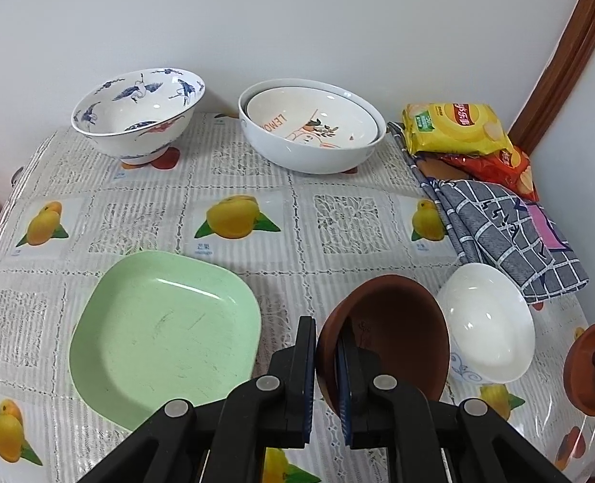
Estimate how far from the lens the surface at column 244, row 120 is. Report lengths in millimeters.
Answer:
319mm.
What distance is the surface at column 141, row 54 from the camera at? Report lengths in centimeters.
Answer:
34cm.
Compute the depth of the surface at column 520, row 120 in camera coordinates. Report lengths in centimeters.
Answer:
51cm.
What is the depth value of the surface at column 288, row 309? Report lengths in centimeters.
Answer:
26cm.
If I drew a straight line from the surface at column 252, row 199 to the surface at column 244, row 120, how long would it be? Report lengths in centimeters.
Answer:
9cm.
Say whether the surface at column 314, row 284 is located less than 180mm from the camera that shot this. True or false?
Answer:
False.
